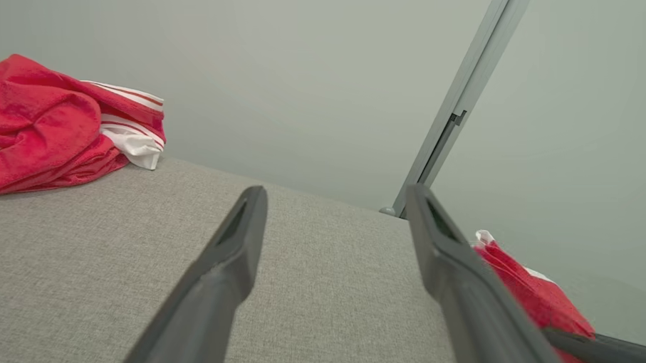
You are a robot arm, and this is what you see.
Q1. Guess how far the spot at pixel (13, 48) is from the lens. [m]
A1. ~0.590 m

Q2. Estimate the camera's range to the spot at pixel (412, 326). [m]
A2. ~0.297 m

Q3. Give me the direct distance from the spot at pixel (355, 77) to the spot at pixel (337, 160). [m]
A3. ~0.172 m

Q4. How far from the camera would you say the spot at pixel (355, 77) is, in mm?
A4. ~638 mm

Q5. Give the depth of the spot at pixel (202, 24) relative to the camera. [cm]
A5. ~58.4 cm

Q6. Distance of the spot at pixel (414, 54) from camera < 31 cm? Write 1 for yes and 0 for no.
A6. 0

